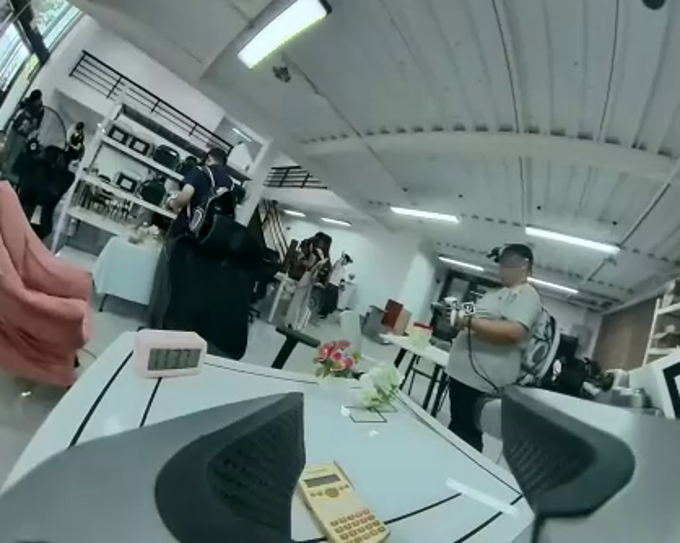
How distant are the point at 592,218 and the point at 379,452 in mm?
3671

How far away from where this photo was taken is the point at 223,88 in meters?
2.920

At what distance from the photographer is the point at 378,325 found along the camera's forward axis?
15.968ft

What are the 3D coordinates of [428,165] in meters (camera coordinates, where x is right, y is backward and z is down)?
(1.131, -3.008, -1.462)

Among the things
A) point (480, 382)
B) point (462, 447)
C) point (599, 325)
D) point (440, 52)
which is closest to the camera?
point (462, 447)

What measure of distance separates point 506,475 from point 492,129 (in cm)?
266.3

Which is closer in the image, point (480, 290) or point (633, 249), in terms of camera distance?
point (633, 249)

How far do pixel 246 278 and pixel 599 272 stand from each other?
541.7cm

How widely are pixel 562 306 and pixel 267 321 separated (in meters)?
5.798

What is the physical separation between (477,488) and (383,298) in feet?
14.761

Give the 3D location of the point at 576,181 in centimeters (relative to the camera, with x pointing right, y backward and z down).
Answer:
(242.3, -174.0, -102.7)

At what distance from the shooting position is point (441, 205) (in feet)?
12.951

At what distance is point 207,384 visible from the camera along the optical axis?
0.471 m

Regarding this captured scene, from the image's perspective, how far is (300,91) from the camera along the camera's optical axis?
8.693ft

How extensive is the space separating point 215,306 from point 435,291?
441.2cm

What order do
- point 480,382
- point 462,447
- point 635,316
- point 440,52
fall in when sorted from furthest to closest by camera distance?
point 635,316 > point 440,52 > point 480,382 > point 462,447

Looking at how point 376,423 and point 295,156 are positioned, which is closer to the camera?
point 376,423

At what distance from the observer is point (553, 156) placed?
1551mm

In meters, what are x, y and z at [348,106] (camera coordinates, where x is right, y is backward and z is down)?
(0.017, -2.608, -1.919)

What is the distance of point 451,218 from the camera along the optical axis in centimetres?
333.9

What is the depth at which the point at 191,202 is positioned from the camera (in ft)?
6.025

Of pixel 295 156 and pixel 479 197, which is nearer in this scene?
pixel 479 197

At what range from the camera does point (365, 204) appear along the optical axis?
4.920 m
